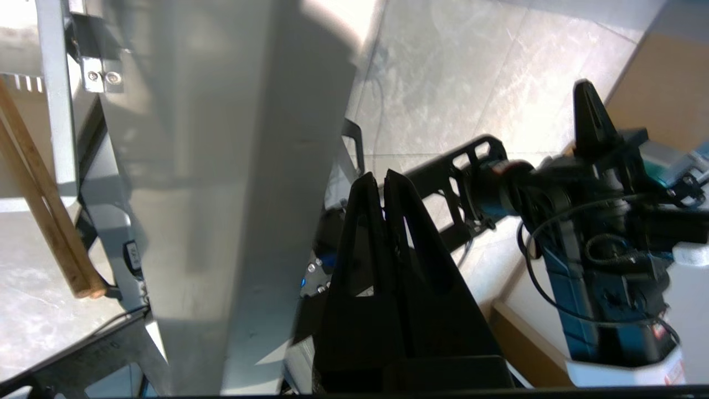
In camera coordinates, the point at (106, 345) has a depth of 15.7 inches.
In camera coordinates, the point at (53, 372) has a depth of 15.0 inches.
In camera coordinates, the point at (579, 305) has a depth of 18.3 inches.
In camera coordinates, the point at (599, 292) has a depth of 17.2 inches.
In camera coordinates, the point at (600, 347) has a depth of 18.5 inches.
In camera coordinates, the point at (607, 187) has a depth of 15.4 inches.
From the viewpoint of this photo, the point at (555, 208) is 16.7 inches away.
